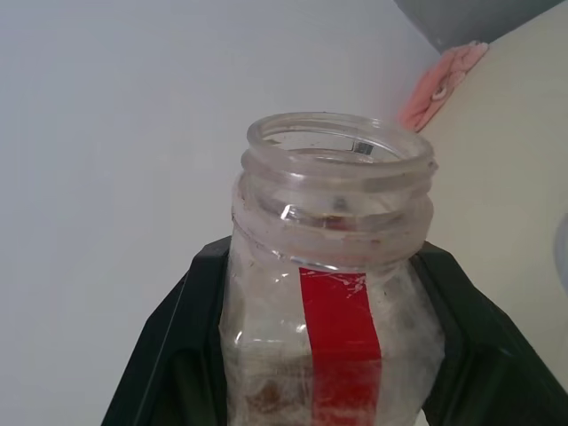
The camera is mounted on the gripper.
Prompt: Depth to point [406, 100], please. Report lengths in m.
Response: 0.721 meters.

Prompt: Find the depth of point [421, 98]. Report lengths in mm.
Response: 638 millimeters.

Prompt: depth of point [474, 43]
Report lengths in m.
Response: 0.641 meters.

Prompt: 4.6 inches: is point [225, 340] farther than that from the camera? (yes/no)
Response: No.

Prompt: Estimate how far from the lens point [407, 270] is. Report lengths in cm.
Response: 7.2 centimeters.

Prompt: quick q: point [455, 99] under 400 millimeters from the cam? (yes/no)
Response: No.

